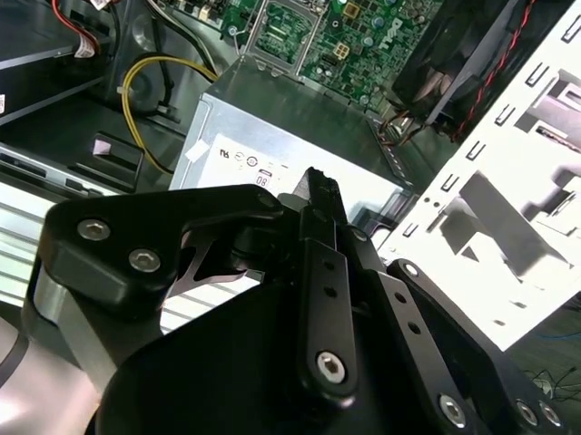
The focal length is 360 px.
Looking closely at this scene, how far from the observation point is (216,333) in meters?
0.070

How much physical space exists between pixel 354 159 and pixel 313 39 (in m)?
0.145

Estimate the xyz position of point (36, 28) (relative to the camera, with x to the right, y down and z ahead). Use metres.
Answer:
(-0.181, -0.134, 0.254)

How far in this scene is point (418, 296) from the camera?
0.341 feet

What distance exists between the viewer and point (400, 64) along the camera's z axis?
12.48 inches

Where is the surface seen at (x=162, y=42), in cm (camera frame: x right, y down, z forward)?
(-11.5, -15.7, 32.2)

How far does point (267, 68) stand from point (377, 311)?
26.6 centimetres

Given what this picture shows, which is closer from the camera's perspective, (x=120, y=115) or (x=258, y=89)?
(x=258, y=89)

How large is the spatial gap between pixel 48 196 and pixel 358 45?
0.260 m

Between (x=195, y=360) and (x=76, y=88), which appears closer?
(x=195, y=360)

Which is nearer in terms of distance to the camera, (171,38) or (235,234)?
(235,234)

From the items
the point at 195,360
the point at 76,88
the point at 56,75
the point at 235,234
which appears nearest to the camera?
the point at 195,360

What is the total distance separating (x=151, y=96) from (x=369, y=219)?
0.823 feet

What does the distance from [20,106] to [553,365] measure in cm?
242.9

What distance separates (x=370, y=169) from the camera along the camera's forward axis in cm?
22.3

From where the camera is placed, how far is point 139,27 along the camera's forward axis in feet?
1.036

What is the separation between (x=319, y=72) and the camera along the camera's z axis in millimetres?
313

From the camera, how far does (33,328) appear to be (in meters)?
0.081

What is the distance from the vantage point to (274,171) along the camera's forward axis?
0.726 ft

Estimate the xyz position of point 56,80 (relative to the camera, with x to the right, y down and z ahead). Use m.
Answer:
(-0.171, -0.100, 0.261)

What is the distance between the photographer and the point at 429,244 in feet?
1.443

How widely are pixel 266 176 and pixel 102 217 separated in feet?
0.485

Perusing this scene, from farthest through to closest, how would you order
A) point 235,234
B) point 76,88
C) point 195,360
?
1. point 76,88
2. point 235,234
3. point 195,360
